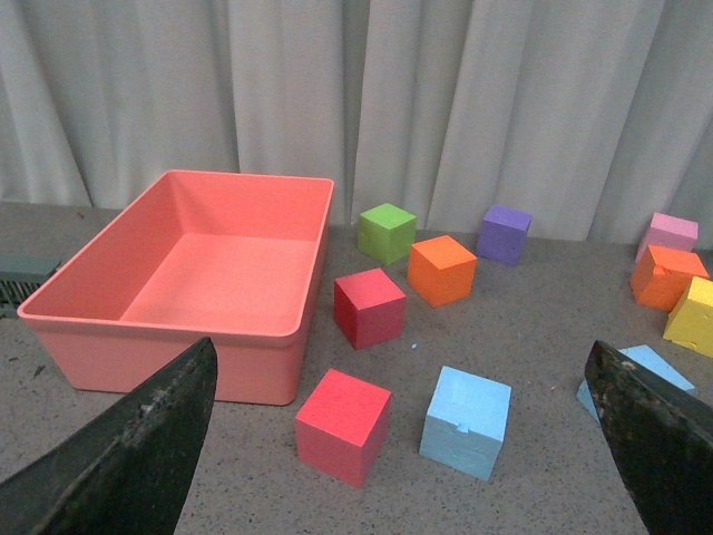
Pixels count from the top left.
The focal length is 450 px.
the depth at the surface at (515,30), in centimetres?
around 57.5 centimetres

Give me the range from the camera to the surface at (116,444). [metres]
around 0.066 metres

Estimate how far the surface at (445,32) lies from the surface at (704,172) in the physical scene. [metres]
around 0.452 metres

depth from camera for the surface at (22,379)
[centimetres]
around 44.0 centimetres

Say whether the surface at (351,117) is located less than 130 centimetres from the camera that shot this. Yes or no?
yes

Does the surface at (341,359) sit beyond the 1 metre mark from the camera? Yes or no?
no

